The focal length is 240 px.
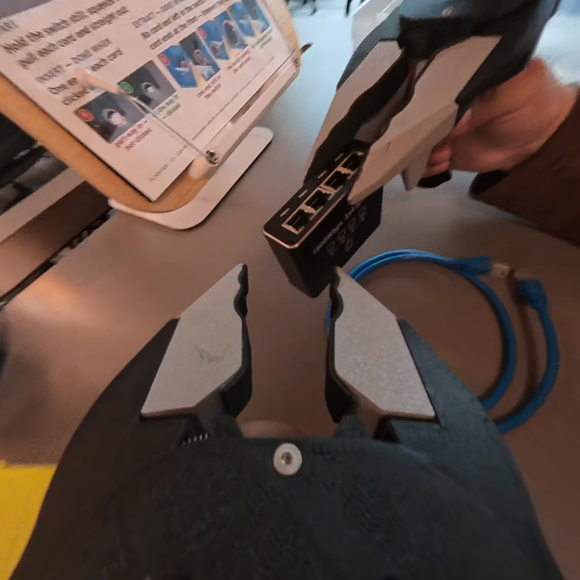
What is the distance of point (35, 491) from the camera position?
0.496 ft

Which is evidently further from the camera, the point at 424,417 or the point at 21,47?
the point at 21,47

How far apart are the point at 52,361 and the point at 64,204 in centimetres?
25.5

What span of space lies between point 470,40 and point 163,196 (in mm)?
220

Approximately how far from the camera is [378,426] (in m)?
0.064

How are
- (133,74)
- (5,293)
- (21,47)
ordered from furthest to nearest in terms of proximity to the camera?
(5,293) → (133,74) → (21,47)

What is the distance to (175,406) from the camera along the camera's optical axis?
0.063 meters

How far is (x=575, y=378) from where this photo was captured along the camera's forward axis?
181 mm

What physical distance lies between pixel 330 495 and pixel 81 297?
1.090ft

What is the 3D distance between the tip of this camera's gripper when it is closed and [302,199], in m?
0.040

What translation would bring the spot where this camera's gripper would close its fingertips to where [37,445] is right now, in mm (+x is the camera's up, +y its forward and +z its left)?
(-143, 48, 207)

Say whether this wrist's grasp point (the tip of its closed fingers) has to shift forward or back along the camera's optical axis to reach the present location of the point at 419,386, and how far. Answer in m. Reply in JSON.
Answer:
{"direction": "back", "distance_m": 0.084}

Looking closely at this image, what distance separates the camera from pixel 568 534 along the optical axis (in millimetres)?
144

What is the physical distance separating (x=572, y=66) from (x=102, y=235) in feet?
2.118

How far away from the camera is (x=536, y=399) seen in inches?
6.74

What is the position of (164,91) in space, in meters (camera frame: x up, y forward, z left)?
(0.164, 0.201, 0.104)

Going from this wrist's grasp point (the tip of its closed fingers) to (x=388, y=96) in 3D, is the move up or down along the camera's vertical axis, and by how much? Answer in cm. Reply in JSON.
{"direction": "up", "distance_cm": 10.7}

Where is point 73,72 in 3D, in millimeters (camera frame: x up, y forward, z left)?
(144, 161, 143)

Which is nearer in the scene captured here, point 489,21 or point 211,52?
point 489,21

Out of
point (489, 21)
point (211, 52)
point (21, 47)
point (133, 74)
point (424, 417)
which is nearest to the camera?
point (424, 417)

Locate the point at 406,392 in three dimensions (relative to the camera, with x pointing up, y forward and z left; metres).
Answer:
(-0.028, 0.067, -0.032)

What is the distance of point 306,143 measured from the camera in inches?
14.41

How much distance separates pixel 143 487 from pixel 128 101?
244mm

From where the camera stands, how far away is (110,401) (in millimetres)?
64

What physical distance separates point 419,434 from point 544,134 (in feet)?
0.802

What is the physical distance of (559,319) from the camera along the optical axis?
203 mm

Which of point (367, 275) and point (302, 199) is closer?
point (302, 199)
